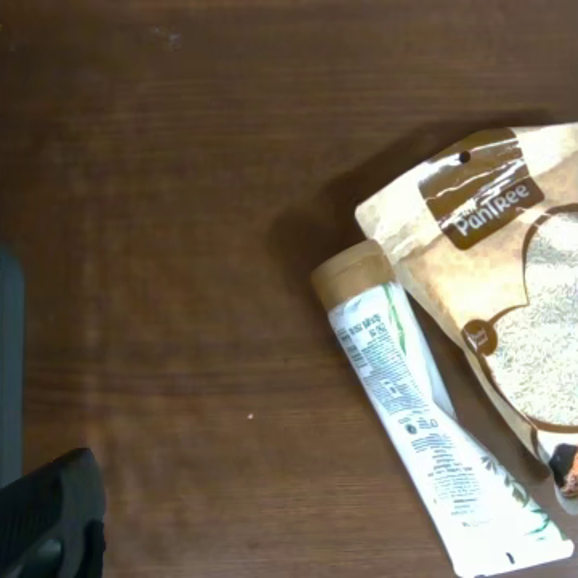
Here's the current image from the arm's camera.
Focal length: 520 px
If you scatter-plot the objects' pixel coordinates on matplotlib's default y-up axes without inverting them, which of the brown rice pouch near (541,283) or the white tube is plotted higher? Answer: the white tube
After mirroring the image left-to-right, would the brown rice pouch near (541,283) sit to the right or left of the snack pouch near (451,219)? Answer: left
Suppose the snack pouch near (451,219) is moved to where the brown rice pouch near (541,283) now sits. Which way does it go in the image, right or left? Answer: right
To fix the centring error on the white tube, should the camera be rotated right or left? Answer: right
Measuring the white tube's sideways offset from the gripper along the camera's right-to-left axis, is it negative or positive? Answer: negative
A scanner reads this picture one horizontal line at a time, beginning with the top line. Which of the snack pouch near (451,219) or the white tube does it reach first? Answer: the snack pouch
